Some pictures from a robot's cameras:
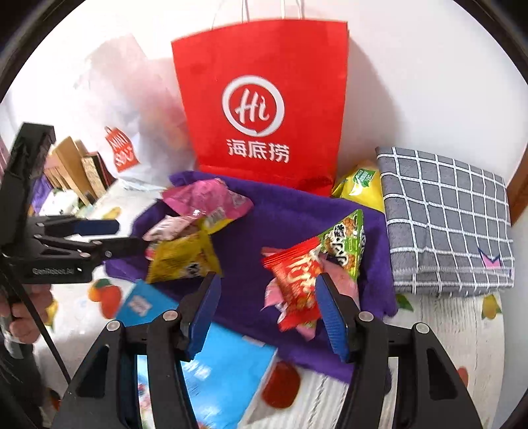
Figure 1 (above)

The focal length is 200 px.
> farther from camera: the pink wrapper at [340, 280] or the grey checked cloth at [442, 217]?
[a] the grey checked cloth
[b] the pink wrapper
a
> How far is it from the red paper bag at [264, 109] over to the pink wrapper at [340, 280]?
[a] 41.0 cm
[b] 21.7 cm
b
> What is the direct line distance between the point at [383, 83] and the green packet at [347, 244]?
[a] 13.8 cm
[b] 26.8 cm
b
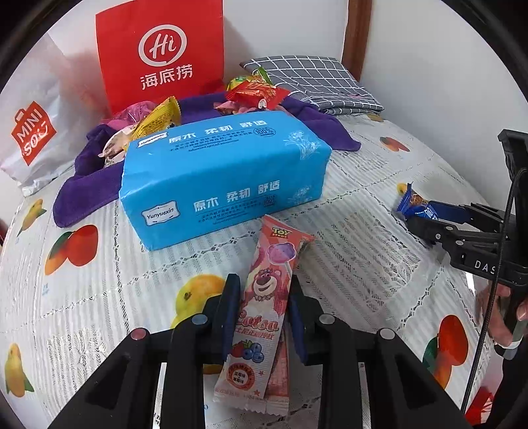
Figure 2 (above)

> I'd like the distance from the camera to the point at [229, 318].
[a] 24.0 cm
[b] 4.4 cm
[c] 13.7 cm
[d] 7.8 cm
d
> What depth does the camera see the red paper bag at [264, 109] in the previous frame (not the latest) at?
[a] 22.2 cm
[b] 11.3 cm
a
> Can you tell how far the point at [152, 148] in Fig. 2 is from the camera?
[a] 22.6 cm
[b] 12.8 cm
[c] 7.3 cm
b
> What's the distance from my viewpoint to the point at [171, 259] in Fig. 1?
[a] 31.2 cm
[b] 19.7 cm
b
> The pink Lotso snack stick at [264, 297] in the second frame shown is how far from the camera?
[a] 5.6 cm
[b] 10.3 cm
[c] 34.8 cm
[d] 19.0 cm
b
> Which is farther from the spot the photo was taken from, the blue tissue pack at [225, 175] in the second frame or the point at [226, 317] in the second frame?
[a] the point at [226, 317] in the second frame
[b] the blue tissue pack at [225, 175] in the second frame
b
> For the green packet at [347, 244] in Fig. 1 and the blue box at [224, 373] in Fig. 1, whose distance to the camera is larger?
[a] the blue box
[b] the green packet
b
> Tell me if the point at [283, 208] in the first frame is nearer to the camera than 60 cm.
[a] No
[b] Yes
b
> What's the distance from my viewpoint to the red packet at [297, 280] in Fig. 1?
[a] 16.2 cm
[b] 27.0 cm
a
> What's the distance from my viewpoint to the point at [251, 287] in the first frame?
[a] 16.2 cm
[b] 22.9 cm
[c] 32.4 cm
b
